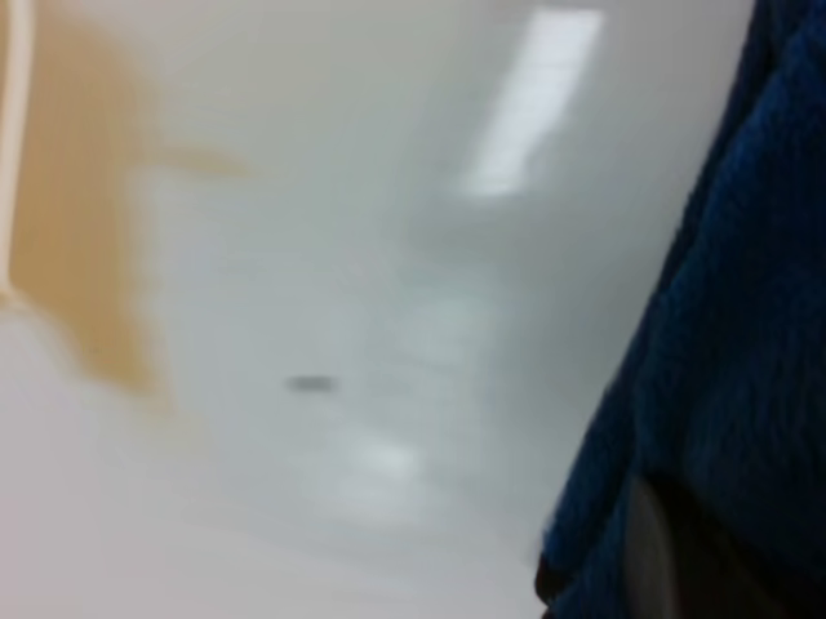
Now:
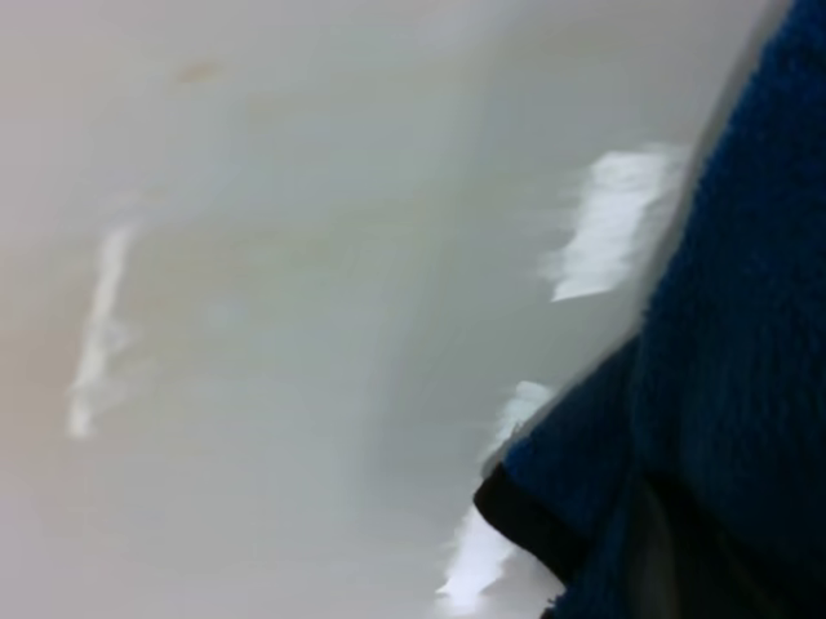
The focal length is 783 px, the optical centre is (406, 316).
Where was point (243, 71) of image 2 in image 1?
out of view
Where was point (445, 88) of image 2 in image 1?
out of view
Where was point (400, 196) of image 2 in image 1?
out of view
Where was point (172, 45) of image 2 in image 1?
out of view
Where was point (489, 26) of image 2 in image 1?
out of view
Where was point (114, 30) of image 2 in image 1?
out of view
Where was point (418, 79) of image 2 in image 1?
out of view
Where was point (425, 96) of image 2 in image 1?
out of view
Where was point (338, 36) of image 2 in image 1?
out of view
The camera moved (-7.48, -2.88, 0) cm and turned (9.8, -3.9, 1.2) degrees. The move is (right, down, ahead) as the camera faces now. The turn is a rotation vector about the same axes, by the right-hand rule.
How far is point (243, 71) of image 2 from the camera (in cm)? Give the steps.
Match in image 1: out of view, so can't triangulate
Depth by eye ≈ 14.0 cm
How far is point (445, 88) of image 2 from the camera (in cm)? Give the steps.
Match in image 1: out of view, so can't triangulate
Depth by eye ≈ 13.3 cm
